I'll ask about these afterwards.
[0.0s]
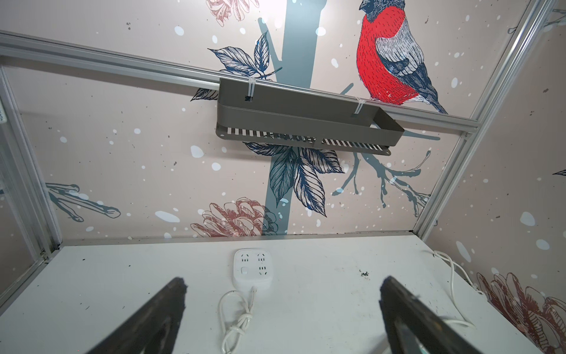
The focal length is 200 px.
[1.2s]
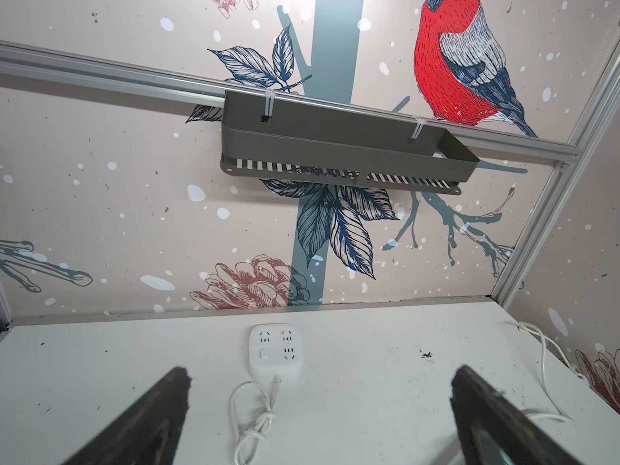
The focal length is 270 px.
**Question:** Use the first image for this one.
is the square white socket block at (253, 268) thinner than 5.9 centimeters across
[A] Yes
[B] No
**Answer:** B

